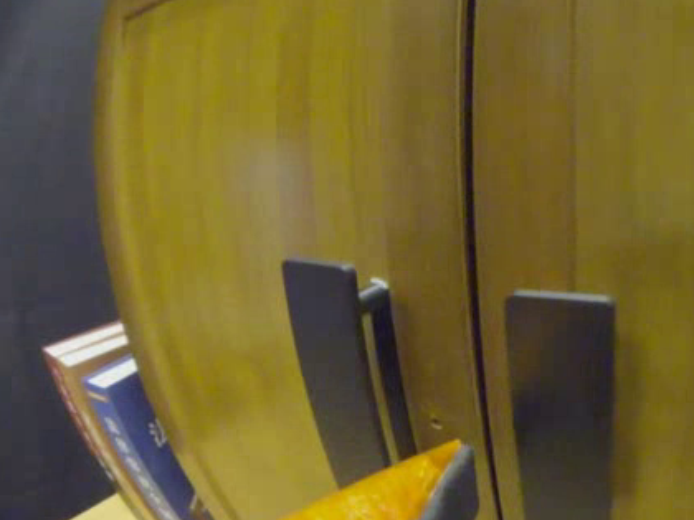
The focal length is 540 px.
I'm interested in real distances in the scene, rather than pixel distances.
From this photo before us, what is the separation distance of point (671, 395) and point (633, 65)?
0.127m

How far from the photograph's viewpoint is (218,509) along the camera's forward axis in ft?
1.305

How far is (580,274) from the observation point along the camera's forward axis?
15.8cm

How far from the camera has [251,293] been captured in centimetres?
25.9

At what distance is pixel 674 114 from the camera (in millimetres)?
125

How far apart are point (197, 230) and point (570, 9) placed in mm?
211

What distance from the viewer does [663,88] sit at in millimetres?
125

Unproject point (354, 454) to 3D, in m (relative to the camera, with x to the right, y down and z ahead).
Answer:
(-0.003, 0.088, 0.205)

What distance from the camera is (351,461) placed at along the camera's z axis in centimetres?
20.8

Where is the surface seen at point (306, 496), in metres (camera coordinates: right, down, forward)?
(-0.040, 0.159, 0.302)

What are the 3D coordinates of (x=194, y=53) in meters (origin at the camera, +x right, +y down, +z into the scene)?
(-0.090, -0.112, 0.248)

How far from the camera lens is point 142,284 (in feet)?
1.075

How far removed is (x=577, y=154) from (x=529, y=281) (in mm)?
51

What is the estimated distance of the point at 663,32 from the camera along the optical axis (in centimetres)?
12.0

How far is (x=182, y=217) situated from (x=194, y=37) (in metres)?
0.103

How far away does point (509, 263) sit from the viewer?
6.76 inches
